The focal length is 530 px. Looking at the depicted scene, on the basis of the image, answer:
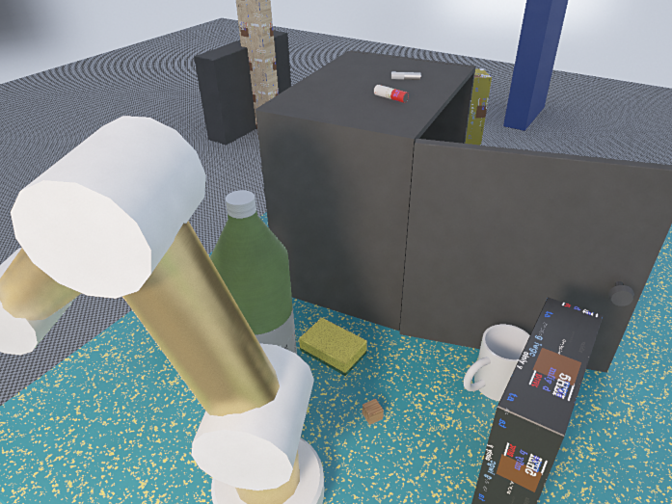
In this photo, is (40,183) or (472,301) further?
(472,301)

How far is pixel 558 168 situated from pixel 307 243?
1.225 ft

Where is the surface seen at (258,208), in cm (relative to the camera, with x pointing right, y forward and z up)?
(-42.7, 292.5, 24.0)

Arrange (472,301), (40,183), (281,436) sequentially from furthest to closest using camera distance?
(472,301), (281,436), (40,183)

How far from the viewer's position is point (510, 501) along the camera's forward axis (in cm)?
51.1

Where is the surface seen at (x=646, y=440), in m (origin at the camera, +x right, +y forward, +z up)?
(0.392, 0.657, -0.238)

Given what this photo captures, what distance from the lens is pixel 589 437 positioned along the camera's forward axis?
2.175ft

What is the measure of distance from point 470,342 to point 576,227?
0.789 feet

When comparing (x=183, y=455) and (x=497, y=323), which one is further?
(x=497, y=323)

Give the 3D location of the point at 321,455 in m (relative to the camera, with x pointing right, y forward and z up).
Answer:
(-0.018, 0.651, -0.252)

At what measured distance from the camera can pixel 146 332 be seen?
828mm

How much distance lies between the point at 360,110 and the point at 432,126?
0.270 metres

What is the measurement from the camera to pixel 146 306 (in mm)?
402

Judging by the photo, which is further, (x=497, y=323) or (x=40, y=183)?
(x=497, y=323)

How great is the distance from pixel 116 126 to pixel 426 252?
0.435 m

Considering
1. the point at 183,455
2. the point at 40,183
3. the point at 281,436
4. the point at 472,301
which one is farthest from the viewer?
the point at 472,301

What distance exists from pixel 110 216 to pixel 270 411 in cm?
23.6

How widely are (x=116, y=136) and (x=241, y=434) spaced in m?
0.264

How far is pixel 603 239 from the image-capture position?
0.626 m

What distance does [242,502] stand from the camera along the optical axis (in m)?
0.569

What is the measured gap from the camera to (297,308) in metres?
0.866

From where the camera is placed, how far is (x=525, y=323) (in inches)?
28.77

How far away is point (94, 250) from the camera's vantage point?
0.354 m
